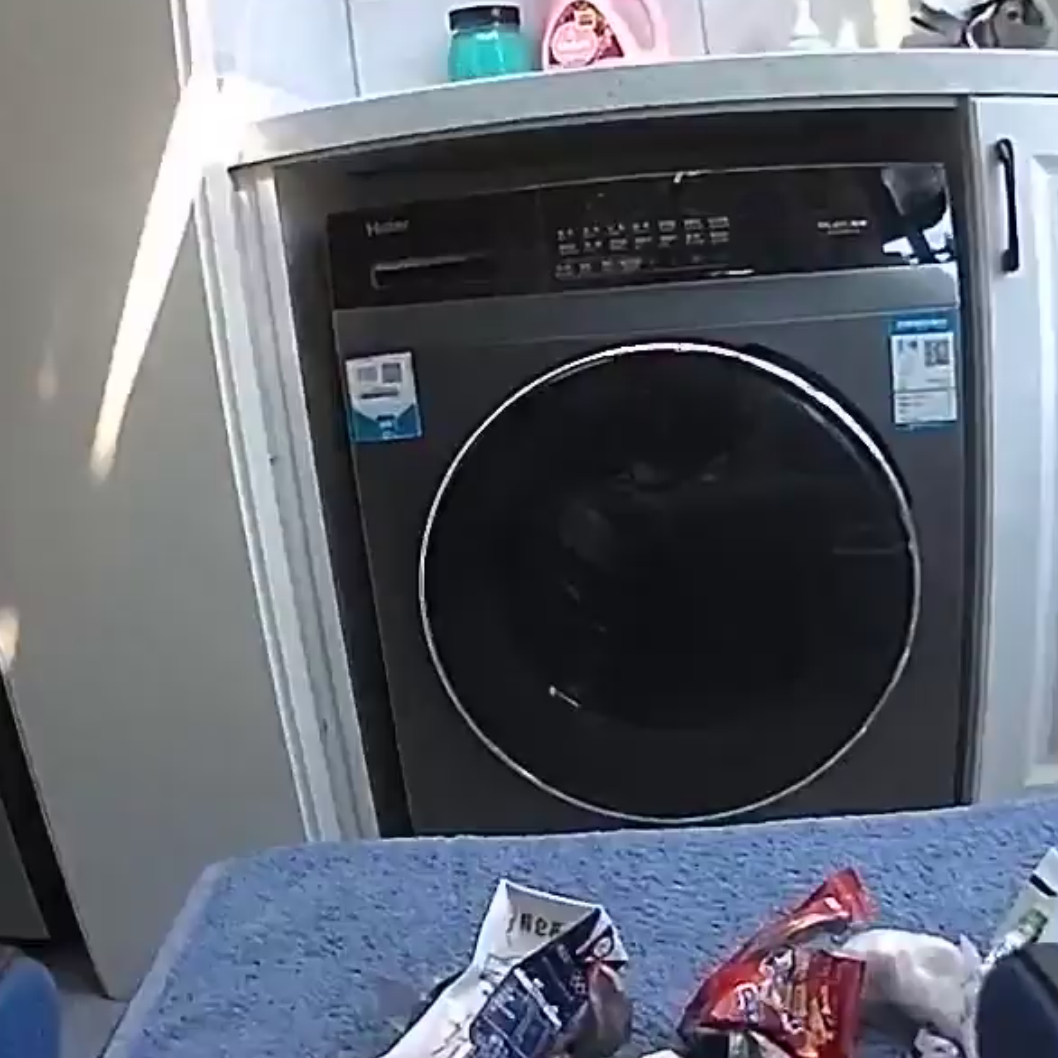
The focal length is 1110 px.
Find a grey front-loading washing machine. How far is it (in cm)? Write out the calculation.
Location: (659, 425)
Endpoints: (361, 520), (966, 477)
Size in pixels = sqrt((966 - 361)^2 + (520 - 477)^2) = 607 px
Actual size: about 59.4 cm
Distance = focal length * actual size / size in pixels = 1110 * 59.4 / 607 = 108.6 cm
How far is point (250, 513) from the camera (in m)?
1.029
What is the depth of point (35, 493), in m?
1.032
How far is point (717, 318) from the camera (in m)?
0.965
